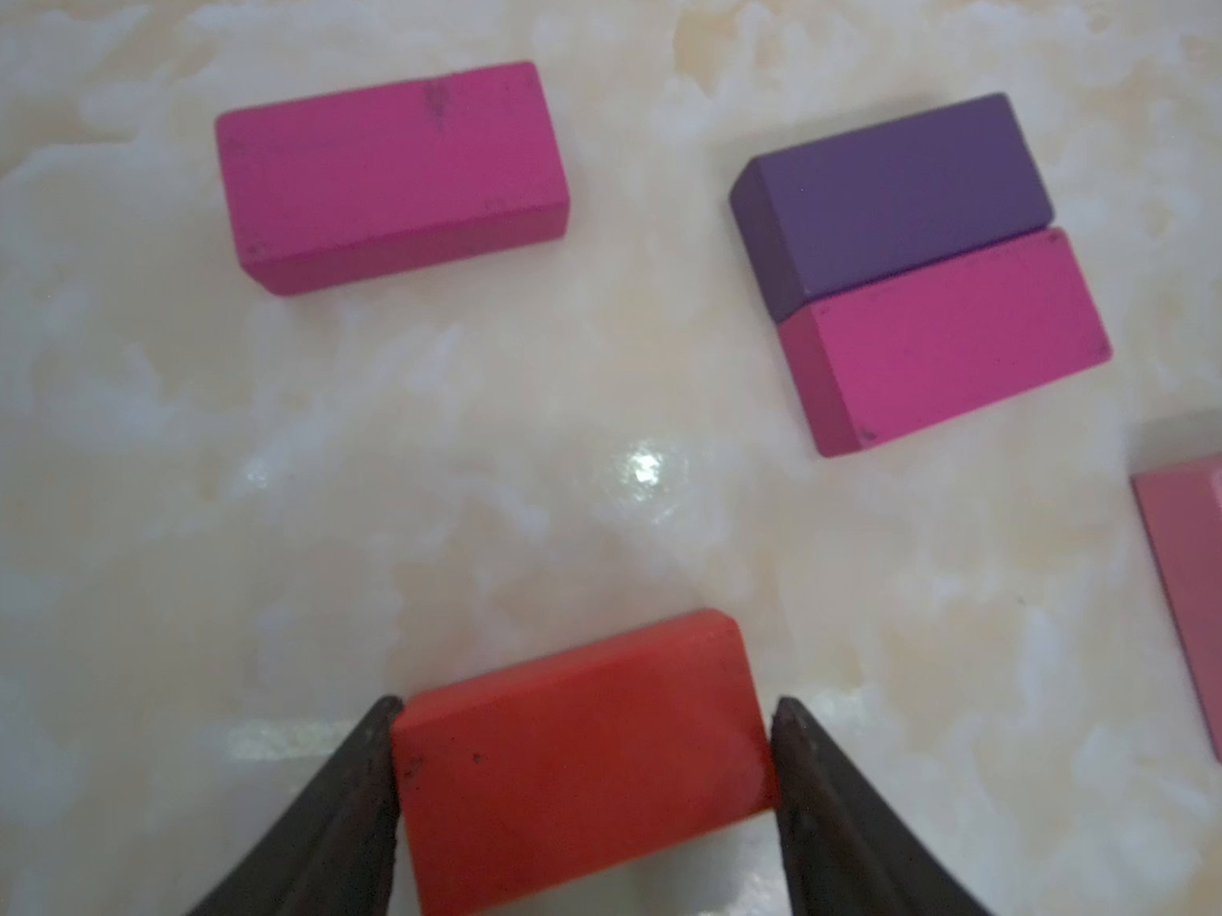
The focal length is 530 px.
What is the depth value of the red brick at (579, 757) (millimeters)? 85 millimeters.
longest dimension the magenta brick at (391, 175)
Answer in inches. 2.3 inches.
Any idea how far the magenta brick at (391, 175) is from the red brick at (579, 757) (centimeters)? 9.9 centimeters.
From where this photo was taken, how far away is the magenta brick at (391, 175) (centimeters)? 9.7 centimeters.
